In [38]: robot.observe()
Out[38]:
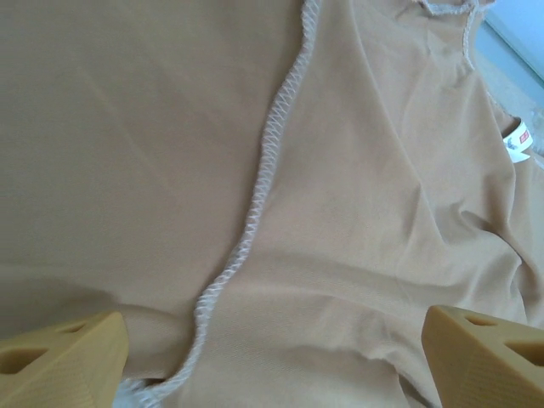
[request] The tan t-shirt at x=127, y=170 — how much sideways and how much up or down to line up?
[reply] left by 44 mm and up by 37 mm
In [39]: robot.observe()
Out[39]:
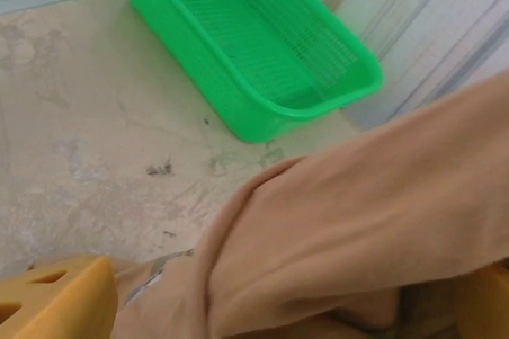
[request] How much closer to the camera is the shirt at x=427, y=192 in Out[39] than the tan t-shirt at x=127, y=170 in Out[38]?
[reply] 25 mm
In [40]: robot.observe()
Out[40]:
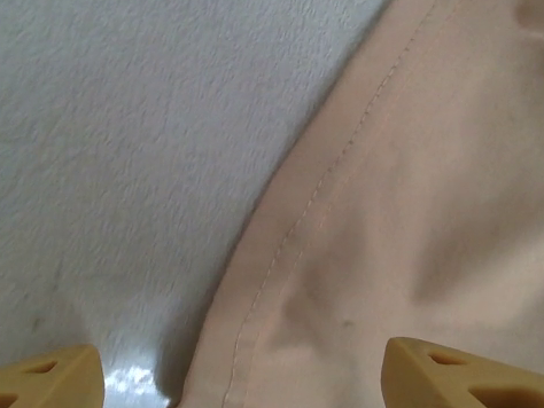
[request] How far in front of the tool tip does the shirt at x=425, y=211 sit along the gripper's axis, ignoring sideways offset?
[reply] 39 mm
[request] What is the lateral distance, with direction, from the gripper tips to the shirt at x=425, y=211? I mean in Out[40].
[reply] right by 51 mm
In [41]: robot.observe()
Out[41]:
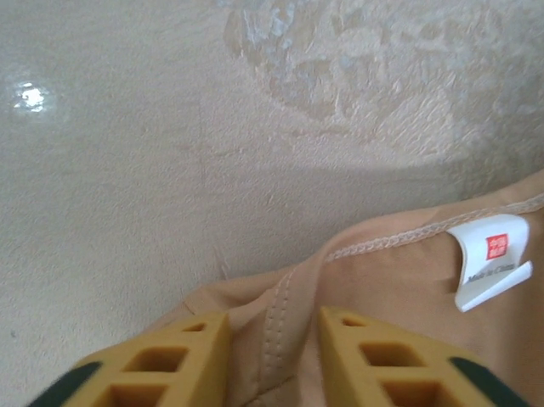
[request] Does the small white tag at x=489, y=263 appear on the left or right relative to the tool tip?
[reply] right
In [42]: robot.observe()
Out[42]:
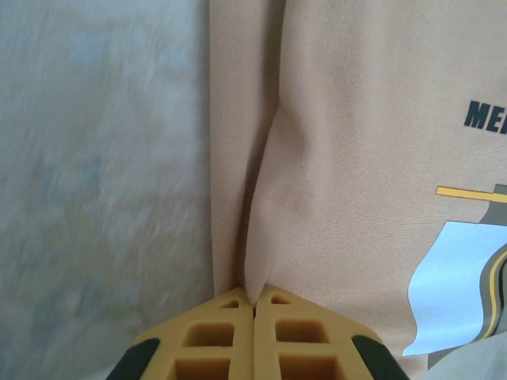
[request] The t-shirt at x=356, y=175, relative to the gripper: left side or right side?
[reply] right
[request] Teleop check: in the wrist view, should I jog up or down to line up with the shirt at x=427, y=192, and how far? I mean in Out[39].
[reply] up by 26 mm
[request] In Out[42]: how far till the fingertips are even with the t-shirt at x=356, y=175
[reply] 21 mm
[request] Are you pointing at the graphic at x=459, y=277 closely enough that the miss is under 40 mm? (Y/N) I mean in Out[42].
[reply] N
